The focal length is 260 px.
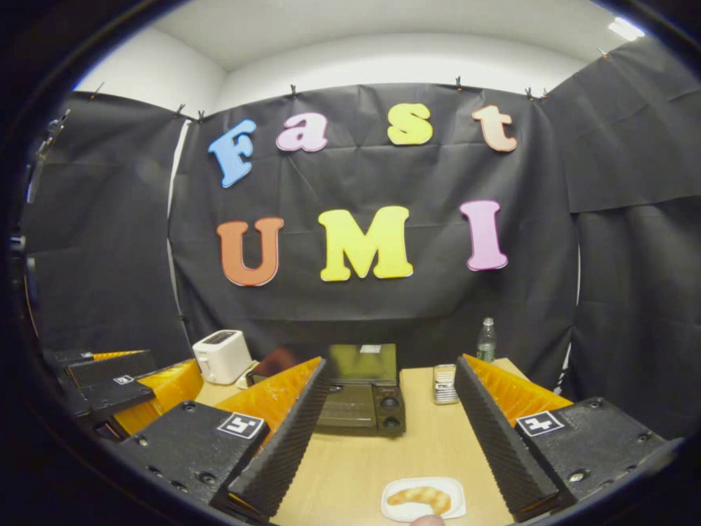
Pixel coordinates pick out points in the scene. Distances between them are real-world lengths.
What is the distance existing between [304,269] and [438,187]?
64.5cm

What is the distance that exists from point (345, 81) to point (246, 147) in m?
0.603

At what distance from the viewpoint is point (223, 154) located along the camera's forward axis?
38.87 inches

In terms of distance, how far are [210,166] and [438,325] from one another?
1.284 metres

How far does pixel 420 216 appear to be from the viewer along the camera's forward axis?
946 mm

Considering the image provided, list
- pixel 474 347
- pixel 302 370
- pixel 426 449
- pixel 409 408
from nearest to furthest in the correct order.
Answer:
pixel 302 370, pixel 426 449, pixel 409 408, pixel 474 347

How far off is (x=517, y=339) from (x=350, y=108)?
1366 millimetres

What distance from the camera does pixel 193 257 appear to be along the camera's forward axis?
998 millimetres

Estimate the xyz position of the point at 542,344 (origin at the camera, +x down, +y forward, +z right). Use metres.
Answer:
(0.409, 0.811, 0.808)

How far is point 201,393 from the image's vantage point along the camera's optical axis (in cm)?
65.4

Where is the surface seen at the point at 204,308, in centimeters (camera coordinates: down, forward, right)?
(23.3, 101.6, -68.3)

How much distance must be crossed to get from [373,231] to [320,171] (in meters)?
0.361

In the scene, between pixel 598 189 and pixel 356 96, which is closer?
pixel 598 189

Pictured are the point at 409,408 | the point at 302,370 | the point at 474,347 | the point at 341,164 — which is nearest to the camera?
the point at 302,370

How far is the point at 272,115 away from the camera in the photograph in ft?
3.173

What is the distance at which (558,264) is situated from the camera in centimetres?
79.5

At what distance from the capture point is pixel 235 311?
99.3 centimetres

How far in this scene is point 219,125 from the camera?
985 mm

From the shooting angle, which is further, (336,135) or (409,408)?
(336,135)

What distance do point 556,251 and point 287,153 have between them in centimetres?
123.9

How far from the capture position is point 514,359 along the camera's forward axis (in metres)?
0.839

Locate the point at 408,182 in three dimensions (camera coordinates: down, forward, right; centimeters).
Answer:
(-37.0, 95.6, 22.4)

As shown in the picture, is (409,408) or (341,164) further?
(341,164)
